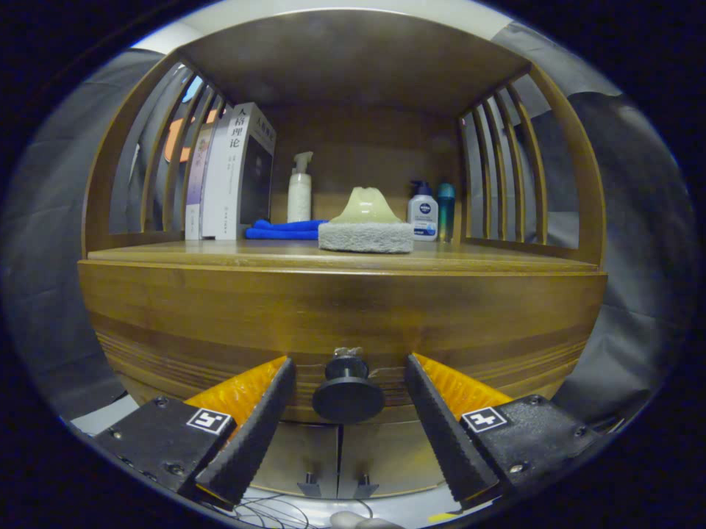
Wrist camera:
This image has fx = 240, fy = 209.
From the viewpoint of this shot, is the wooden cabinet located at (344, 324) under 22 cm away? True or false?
true
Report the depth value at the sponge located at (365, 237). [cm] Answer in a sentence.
Along the camera's viewing axis, the sponge located at (365, 237) is 15.0 cm out.
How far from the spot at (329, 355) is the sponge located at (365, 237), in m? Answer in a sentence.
From the sponge located at (365, 237) to the spot at (329, 355) it is 0.089 m.
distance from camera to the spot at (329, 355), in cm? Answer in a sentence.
From the viewpoint of this photo, the spot at (329, 355) is 13.9 cm away.
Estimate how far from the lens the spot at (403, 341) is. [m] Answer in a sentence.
From the viewpoint of this photo, the spot at (403, 341) is 0.140 m away.
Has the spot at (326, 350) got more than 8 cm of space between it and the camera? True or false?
true
